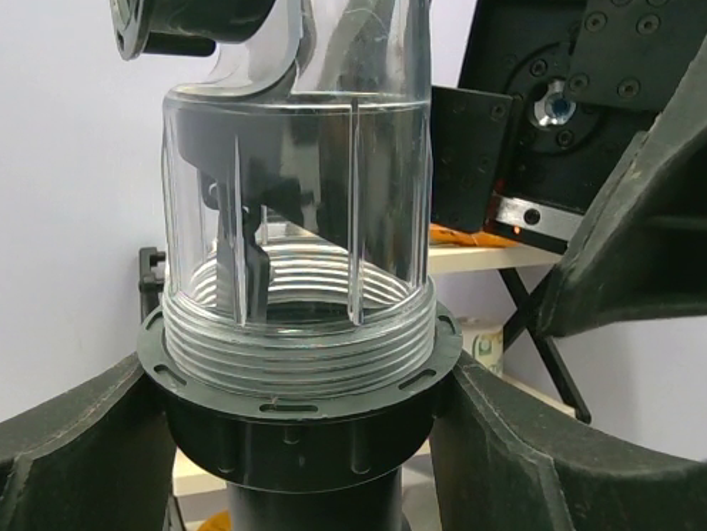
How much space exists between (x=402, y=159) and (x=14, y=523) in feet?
0.25

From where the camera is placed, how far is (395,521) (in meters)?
0.13

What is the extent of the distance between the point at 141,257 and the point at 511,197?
0.59m

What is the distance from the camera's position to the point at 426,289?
0.362ft

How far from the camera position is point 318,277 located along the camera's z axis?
3.72 inches

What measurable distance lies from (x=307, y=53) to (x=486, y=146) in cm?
12.7

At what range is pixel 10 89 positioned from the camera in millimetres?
610

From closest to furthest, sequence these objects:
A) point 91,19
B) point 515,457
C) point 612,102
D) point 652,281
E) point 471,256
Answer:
point 515,457 < point 652,281 < point 612,102 < point 471,256 < point 91,19

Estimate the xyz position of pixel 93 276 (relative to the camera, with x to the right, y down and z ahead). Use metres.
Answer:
(-0.327, 0.013, 0.686)

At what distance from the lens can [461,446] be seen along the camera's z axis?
107mm

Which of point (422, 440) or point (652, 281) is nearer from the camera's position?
point (422, 440)

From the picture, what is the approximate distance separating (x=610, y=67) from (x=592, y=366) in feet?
2.35

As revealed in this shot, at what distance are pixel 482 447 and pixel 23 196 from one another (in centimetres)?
67.7

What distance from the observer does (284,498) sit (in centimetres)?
10.8

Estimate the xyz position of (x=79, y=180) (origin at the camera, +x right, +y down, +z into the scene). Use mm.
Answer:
(-335, -104, 666)

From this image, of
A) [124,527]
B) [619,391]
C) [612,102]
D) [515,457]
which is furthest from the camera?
[619,391]

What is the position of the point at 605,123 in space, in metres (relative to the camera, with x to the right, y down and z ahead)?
(0.083, -0.047, 0.189)

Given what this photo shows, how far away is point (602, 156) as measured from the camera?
0.19 metres

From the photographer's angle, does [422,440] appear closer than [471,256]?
Yes

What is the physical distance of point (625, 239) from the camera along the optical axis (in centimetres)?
12.0

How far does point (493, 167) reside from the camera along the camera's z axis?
0.20 meters

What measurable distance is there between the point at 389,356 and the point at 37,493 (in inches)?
2.28

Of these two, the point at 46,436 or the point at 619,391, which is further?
the point at 619,391
